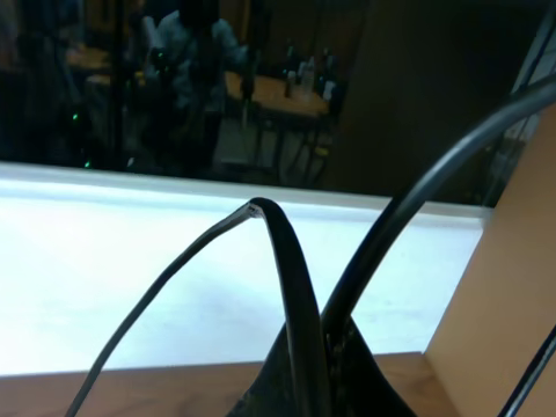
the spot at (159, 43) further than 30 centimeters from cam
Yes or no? Yes.
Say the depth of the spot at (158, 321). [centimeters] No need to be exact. 68
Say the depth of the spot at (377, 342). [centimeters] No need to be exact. 83
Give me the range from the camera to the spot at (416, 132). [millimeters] 887
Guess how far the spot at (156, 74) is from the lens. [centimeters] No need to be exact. 72
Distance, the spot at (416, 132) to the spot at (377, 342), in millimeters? 503
